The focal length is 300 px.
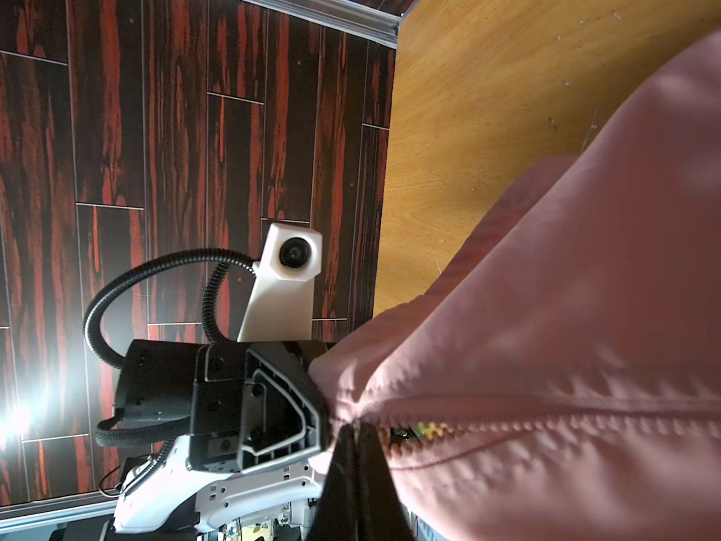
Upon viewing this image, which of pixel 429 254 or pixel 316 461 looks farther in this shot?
pixel 429 254

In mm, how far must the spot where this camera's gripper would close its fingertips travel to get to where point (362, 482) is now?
26

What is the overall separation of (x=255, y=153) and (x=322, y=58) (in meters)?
0.247

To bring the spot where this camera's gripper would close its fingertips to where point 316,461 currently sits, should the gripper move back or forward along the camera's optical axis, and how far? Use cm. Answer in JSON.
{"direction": "forward", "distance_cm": 4.7}

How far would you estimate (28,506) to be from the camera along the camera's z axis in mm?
623

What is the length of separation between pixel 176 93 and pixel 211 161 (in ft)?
0.428

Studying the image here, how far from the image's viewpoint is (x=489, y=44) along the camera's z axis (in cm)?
38.9

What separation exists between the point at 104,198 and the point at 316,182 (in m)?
0.423

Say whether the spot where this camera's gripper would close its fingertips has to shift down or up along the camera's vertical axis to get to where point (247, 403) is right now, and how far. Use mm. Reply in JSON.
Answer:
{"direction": "down", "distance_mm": 21}

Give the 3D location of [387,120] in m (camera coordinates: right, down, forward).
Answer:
(0.065, -0.347, 0.741)

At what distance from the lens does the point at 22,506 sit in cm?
61.9

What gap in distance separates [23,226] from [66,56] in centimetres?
29.8

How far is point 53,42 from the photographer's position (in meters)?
0.511

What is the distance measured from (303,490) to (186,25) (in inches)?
30.99

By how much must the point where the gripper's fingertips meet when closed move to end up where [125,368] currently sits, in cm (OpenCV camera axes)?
(-17.5, 2.0, 12.9)

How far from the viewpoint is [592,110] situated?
0.269 m

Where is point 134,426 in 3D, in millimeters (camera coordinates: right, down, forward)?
(-169, 109, 222)

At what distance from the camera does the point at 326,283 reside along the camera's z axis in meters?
0.759

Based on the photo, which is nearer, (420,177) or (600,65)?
(600,65)

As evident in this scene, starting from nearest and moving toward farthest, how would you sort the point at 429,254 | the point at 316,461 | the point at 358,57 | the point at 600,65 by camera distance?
1. the point at 316,461
2. the point at 600,65
3. the point at 429,254
4. the point at 358,57

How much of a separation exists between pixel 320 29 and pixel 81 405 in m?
0.910

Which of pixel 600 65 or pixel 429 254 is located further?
pixel 429 254

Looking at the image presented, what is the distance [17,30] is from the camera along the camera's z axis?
49.3 cm

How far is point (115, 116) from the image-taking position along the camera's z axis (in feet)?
1.825

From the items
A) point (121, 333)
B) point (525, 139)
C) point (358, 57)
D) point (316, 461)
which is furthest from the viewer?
point (358, 57)

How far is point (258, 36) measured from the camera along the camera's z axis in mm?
613

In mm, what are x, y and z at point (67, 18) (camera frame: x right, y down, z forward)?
(-515, -413, 512)
